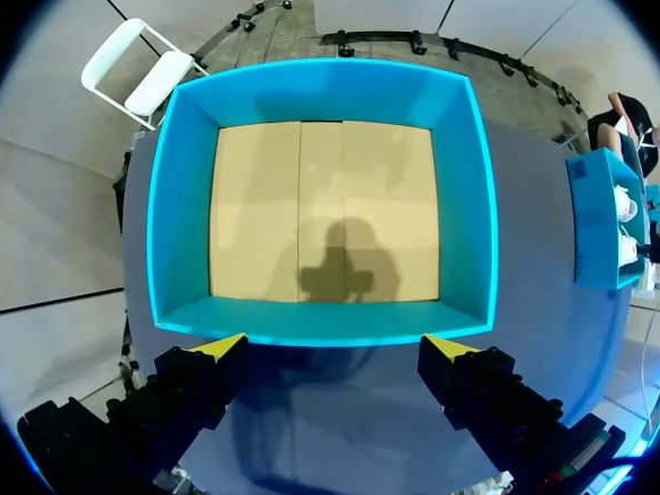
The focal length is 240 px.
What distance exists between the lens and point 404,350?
1.118 feet

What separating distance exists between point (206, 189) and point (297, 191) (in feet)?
0.478

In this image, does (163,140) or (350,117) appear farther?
(350,117)

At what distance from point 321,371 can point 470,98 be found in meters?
0.434

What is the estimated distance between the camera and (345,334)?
0.713ft

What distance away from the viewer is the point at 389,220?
0.337 m

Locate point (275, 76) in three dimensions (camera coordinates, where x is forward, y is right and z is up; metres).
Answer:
(0.225, -0.066, 0.204)

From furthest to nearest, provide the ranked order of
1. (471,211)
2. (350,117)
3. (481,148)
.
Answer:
1. (350,117)
2. (471,211)
3. (481,148)

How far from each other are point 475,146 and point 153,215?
0.367 metres

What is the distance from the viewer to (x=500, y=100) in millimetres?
1093

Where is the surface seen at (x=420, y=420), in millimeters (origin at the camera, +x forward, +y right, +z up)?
(339, 169, -326)

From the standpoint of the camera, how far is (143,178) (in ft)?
1.144

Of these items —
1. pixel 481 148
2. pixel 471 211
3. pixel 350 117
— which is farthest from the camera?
pixel 350 117

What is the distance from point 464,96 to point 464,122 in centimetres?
3.4

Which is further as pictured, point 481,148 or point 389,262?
point 389,262

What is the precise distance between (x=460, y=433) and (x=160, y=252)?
0.626 meters

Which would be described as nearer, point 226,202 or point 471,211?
point 471,211

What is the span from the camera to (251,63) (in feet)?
3.718

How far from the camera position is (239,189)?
0.340 meters

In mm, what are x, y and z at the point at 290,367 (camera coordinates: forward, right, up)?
(344, -65, -191)

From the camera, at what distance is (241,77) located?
0.718 ft

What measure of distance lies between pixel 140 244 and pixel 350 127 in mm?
433

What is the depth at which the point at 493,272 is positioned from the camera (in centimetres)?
20.1
